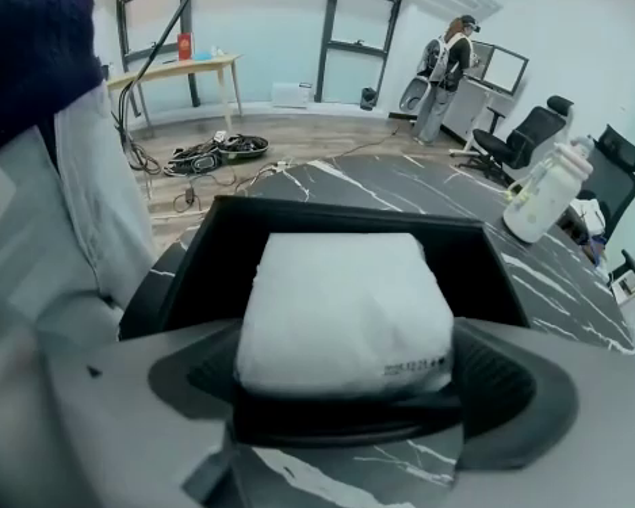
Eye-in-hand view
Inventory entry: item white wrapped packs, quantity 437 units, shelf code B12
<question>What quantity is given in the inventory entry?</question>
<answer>437 units</answer>
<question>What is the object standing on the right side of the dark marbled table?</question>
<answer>A pale drinking bottle</answer>
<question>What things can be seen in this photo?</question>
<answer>A white package held by a gripper, an open black box, a dark marbled table, a bottle, office chairs, a wooden table, cables on the floor and people.</answer>
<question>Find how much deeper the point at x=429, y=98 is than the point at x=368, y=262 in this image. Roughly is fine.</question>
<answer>Something like 1.53 m.</answer>
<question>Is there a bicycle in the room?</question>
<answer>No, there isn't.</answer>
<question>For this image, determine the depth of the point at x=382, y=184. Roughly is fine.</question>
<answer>0.31 m, roughly.</answer>
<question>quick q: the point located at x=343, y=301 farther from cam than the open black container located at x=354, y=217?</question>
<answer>no</answer>
